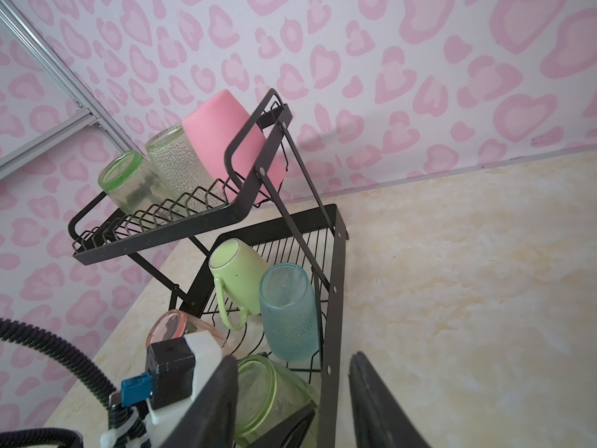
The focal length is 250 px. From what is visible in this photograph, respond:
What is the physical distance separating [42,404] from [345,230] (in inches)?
30.99

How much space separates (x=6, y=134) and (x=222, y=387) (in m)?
0.832

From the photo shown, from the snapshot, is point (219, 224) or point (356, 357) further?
point (219, 224)

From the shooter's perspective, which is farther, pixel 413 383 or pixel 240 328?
pixel 240 328

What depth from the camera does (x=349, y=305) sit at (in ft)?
1.224

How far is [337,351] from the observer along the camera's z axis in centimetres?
30.3

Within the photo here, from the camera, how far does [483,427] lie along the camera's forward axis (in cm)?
23.2

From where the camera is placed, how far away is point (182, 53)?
1.683ft

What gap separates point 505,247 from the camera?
33.1 centimetres

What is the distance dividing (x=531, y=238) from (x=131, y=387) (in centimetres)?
44.4

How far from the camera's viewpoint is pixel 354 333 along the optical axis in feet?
1.121

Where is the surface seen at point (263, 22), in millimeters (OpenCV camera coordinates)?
(-60, -324, 430)

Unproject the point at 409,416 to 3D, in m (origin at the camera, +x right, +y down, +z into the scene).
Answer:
(0.114, 0.185, 0.259)

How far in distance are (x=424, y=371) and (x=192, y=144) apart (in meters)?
0.341

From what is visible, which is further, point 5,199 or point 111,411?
point 5,199

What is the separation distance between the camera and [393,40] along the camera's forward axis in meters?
0.389

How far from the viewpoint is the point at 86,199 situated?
665 millimetres

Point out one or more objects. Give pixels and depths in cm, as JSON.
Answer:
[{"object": "dish rack", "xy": [333, 310], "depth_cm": 31.8}]
